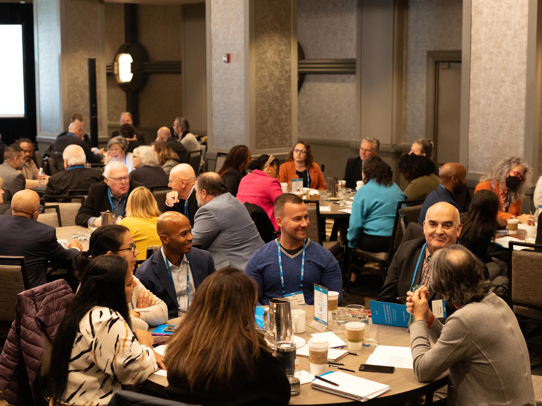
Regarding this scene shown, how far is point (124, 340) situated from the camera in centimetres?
231

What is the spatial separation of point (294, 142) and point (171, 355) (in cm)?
747

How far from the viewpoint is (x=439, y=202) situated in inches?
165

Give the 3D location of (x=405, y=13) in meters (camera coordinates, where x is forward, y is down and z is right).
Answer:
(10.22, -3.11, 2.20)

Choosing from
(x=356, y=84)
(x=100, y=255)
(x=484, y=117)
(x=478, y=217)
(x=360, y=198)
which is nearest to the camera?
(x=100, y=255)

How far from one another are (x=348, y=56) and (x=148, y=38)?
607cm

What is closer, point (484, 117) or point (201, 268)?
point (201, 268)

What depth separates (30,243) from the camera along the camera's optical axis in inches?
162

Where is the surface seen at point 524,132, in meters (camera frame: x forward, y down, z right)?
(6.31, -0.72, 2.57)

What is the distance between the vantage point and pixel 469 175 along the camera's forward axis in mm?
6772

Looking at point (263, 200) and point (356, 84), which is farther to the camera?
point (356, 84)

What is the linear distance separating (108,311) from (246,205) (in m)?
2.98

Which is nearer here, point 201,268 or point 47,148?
point 201,268

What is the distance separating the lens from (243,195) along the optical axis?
225 inches

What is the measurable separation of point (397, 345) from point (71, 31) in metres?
10.4

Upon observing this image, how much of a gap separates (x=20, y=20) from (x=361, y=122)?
7861 millimetres

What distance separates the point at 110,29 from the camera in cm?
1502

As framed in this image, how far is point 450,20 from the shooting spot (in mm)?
9737

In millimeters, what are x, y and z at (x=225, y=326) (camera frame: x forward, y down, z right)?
(2007, 398, -147)

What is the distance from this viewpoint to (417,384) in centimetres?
235

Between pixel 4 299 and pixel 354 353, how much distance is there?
2355mm

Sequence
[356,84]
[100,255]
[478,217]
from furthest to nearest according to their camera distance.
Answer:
[356,84] → [478,217] → [100,255]

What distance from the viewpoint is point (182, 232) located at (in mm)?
3267
